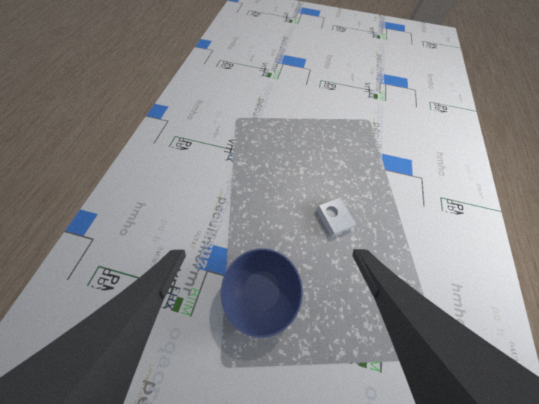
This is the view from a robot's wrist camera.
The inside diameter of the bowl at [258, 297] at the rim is 12.8 centimeters.
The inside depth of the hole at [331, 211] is 1.1 centimeters.
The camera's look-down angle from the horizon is 65 deg.
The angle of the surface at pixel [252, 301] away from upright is 90 deg.
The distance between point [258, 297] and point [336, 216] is 22.7 centimeters.
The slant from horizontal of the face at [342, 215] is 0 deg.
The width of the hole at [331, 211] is 2.7 centimeters.
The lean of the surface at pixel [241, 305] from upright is 47 deg.
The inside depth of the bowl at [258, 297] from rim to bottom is 6.0 centimeters.
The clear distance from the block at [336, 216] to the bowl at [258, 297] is 11.8 centimeters.
